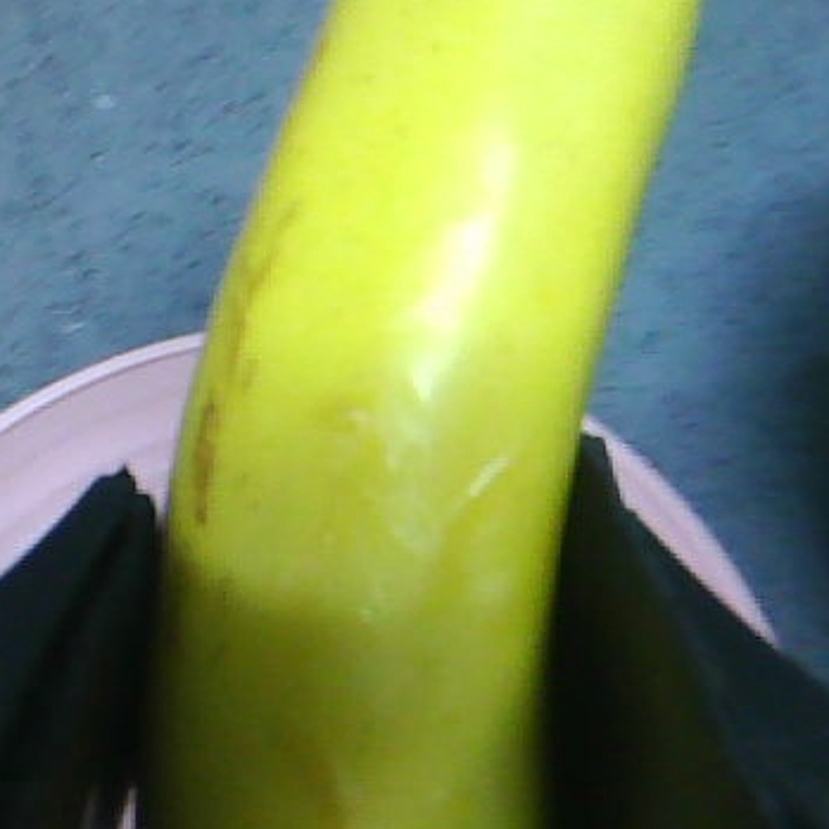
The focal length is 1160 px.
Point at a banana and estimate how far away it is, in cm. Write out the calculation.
Pixel: (414, 305)
Edge pixels: (210, 322), (587, 390)
Size in the image = √((587 - 210)² + (390 - 322)²) = 383 px
Physical size ≈ 3.6 cm
Depth = focal length · physical size / size in the image = 1160 · 3.6 / 383 = 10.9 cm
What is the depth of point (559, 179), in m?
0.107
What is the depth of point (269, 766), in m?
0.098
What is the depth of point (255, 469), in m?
0.102
